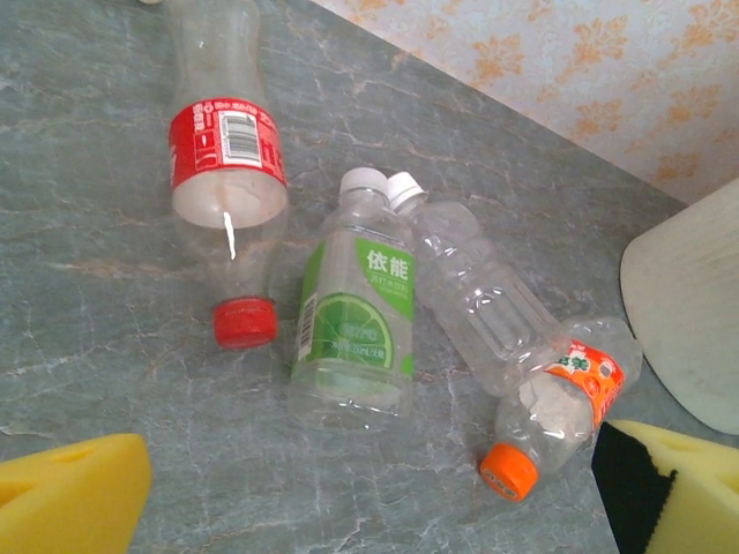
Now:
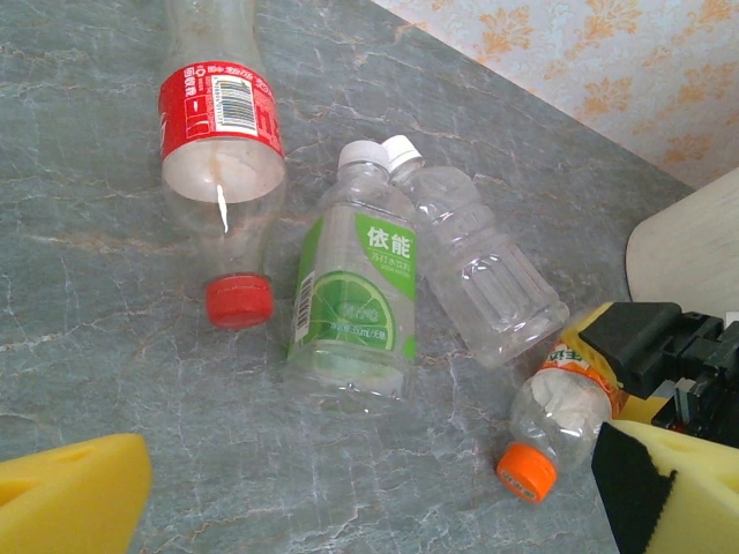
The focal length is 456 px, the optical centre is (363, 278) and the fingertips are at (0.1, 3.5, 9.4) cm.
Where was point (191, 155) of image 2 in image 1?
[200, 185]
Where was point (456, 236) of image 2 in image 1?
[460, 269]
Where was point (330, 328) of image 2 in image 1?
[332, 347]
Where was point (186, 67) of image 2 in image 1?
[195, 104]
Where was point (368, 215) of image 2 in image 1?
[368, 239]
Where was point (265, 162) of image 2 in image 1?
[268, 191]
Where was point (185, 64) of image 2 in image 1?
[194, 100]
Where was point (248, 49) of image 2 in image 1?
[253, 84]
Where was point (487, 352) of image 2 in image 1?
[493, 381]
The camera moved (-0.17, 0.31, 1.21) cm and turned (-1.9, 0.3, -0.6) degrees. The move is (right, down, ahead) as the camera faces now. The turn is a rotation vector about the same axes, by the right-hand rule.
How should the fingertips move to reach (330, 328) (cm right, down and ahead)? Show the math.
Match in image 1: (332, 347)
Lens distortion: small
Corrected for the turn = (332, 347) rotated by (1.9, -0.3, 0.6) degrees = (329, 331)
Disparity in y = 331 - 328 = 3 px, too small to triangulate
Depth by eye ≈ 20.7 cm
Right of the camera = (x - centre x) * depth / focal length = (330 - 363) * 20.7 / 456 = -1.5 cm
Down from the camera = (y - centre y) * depth / focal length = (328 - 278) * 20.7 / 456 = 2.3 cm
From the fingertips = (right, down, depth) - fingertips = (-1.5, 2.3, 20.7) - (0.1, 3.5, 9.4) = (-1.6, -1.2, 11.3) cm
Between the fingers? no
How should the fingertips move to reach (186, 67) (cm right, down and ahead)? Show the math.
Match in image 1: (195, 104)
Lens distortion: small
Corrected for the turn = (195, 104) rotated by (1.9, -0.3, 0.6) degrees = (192, 84)
Disparity in y = 84 - 67 = 17 px
Pixels from centre = 84 - 278 = -194 px
Depth = (focal length * move down - pixels from centre * move ahead) / disparity = (456 * 0.31 - (-194) * 1.21) / 17 = (141.36 - (-234.74)) / 17 = 376.1 / 17 = 22.1 cm
Right of the camera = (x - centre x) * depth / focal length = (186 - 363) * 22.1 / 456 = -8.6 cm
Down from the camera = (y - centre y) * depth / focal length = (67 - 278) * 22.1 / 456 = -10.2 cm
From the fingertips = (right, down, depth) - fingertips = (-8.6, -10.2, 22.1) - (0.1, 3.5, 9.4) = (-8.7, -13.7, 12.7) cm
Between the fingers? no
